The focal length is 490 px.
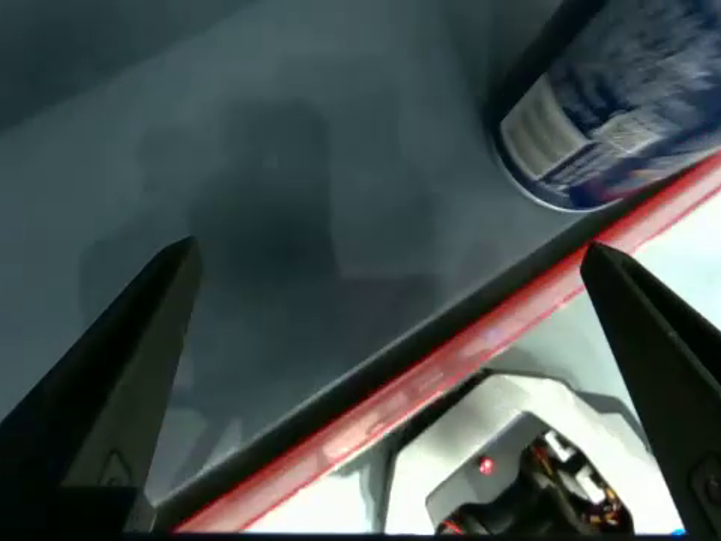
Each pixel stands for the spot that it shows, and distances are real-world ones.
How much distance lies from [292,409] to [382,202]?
81 millimetres

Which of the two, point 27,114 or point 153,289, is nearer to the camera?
point 153,289

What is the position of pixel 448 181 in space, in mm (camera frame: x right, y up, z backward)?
(34, 34, -188)

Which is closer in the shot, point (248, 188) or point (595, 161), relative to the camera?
point (595, 161)

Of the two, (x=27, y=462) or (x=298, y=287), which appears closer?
(x=27, y=462)

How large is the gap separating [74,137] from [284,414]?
127mm

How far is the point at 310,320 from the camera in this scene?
174 mm

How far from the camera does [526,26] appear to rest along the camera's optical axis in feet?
0.662

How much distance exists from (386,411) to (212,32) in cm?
15.9

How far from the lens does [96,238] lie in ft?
0.570

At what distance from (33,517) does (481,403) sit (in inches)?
6.28

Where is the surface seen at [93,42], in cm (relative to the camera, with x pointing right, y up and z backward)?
(-10.1, 8.7, -18.8)

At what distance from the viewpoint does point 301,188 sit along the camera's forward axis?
18.3 centimetres

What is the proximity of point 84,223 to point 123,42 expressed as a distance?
2.85 inches

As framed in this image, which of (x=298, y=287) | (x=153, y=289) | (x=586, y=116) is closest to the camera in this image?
(x=153, y=289)

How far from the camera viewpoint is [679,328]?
0.096 metres

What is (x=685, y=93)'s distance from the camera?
0.387 feet

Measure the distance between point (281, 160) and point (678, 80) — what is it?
12.5 cm

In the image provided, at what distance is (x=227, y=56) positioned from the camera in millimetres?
191

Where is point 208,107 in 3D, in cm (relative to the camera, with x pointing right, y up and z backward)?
(-5.7, 6.2, -18.7)

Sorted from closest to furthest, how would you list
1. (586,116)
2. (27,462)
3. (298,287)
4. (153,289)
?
(27,462), (153,289), (586,116), (298,287)

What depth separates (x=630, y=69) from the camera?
0.408 feet

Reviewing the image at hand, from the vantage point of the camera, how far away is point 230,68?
0.625ft
